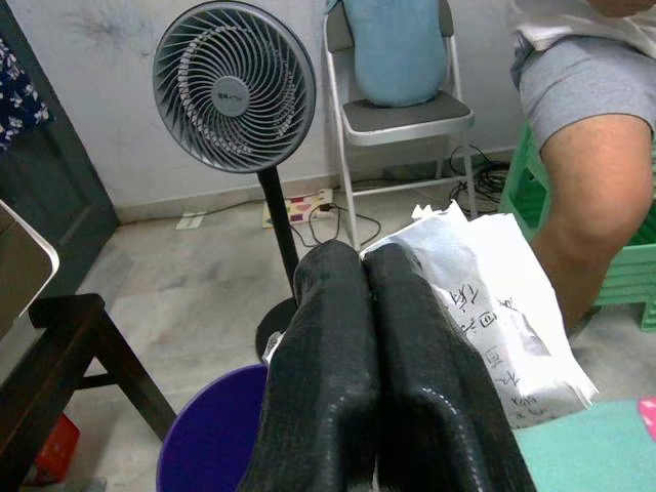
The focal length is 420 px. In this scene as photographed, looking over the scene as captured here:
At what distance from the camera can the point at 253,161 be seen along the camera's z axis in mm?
687

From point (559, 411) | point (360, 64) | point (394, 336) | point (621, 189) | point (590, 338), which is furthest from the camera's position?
point (360, 64)

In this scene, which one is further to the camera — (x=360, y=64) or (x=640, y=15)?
(x=360, y=64)

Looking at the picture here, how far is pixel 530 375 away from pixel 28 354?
28.28 inches

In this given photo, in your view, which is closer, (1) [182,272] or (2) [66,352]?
(2) [66,352]

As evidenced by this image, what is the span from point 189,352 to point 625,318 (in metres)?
1.107

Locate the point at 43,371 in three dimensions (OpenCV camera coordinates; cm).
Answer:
(-39.3, 17.5, 57.8)

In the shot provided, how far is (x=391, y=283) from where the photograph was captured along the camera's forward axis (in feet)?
0.260

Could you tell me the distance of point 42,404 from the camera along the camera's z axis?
22.03 inches

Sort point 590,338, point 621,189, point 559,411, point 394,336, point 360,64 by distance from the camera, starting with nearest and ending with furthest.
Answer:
point 394,336 → point 559,411 → point 621,189 → point 590,338 → point 360,64

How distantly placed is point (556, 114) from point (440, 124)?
533 millimetres

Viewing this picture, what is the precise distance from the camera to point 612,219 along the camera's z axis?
0.548 m

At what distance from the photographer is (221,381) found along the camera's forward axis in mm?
677

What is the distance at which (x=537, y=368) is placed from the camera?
3.46 inches

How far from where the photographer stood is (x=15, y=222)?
55.2 cm

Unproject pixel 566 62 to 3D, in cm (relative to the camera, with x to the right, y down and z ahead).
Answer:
(38.7, -29.5, 66.3)

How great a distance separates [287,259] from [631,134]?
0.653 m

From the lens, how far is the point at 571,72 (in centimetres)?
64.8

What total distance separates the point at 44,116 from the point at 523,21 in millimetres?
1276

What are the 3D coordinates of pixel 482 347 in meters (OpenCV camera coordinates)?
(0.034, 0.023, 0.092)

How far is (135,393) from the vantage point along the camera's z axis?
2.620 ft

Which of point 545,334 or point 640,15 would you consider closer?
point 545,334
